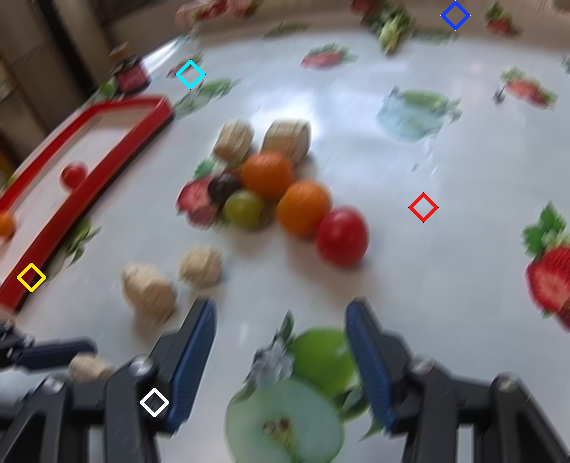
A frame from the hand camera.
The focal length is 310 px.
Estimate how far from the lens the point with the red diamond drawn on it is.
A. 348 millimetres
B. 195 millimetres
B. 195 millimetres
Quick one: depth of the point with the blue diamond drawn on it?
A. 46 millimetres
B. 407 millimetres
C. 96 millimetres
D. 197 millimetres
B. 407 millimetres
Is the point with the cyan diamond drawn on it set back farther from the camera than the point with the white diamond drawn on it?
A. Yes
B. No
A. Yes
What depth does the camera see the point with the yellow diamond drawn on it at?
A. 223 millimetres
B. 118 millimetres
A. 223 millimetres
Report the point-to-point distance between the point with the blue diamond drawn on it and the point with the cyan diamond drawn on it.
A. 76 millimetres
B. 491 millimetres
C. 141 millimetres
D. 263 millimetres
B. 491 millimetres
